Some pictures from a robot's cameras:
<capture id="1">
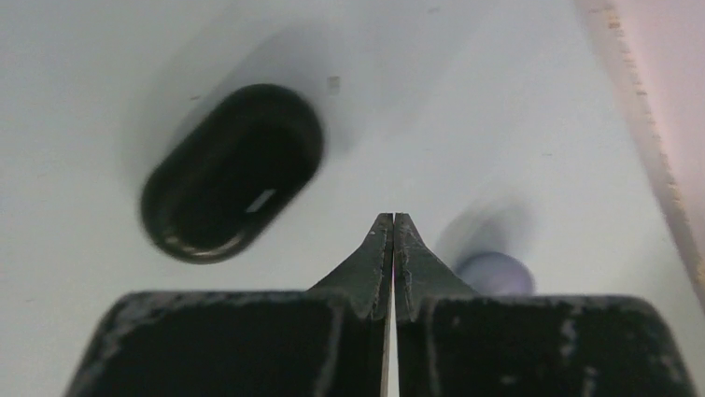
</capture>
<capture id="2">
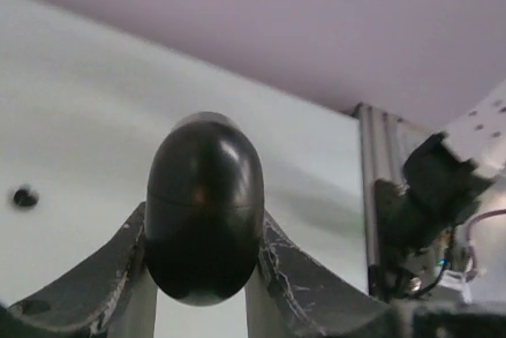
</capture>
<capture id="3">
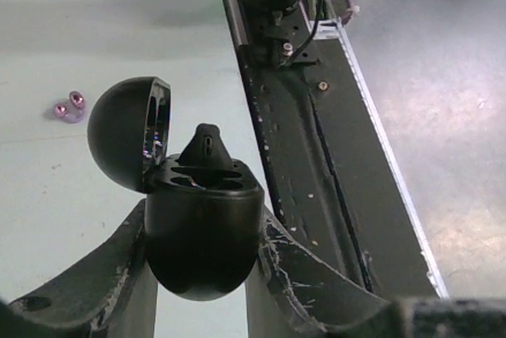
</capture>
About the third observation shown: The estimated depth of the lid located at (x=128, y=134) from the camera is ten centimetres.
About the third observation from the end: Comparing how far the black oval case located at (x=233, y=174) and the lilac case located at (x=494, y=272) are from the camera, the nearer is the black oval case.
